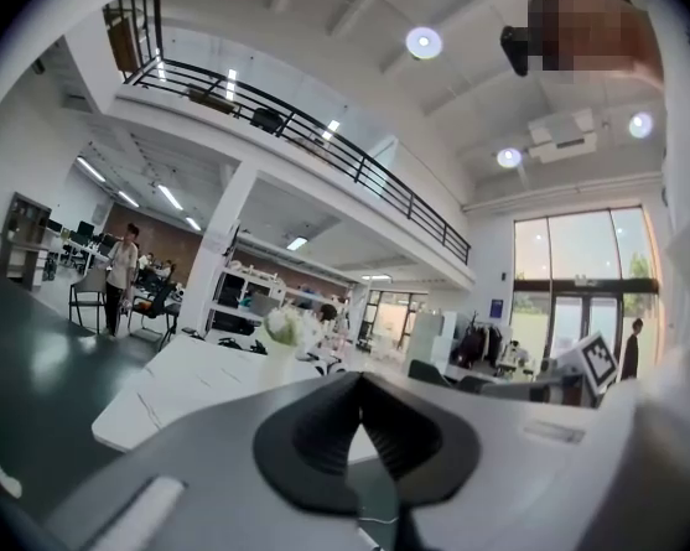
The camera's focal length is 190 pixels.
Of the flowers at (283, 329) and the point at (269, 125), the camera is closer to the flowers at (283, 329).
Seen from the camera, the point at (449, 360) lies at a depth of 3.9 m.
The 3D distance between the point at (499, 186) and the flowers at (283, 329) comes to 6.6 m.
